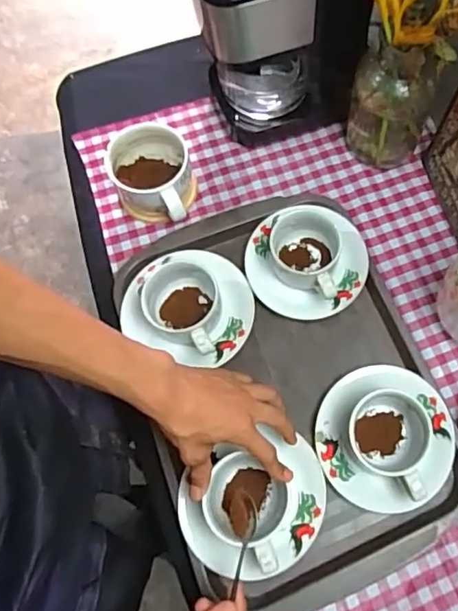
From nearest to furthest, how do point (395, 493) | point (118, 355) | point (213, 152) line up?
point (118, 355) < point (395, 493) < point (213, 152)

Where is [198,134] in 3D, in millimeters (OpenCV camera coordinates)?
(-37, -236, 726)

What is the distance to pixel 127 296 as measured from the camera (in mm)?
646

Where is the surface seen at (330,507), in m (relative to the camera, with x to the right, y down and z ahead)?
(0.111, 0.208, 0.572)

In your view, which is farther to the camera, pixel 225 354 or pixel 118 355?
pixel 225 354

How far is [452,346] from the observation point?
23.76 inches

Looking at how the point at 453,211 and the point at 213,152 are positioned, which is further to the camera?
the point at 213,152

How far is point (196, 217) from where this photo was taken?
26.82 inches

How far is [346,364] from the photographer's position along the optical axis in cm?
62.0

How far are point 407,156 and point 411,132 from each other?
38mm

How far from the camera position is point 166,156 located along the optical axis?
688 mm

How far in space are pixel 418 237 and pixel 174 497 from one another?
0.414m

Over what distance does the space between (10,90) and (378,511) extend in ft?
4.945

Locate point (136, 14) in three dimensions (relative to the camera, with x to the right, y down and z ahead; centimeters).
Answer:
(-25.7, -84.3, 152.6)

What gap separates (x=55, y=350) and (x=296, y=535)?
31.0cm

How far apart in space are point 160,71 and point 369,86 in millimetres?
308

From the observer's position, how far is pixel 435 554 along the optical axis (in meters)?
0.545

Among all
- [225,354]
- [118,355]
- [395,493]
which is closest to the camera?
[118,355]

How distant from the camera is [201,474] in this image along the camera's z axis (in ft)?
1.678

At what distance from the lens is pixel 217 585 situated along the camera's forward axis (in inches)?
21.27

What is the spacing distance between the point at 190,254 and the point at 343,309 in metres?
0.195

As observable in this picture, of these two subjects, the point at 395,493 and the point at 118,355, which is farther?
the point at 395,493

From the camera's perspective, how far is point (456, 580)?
527mm
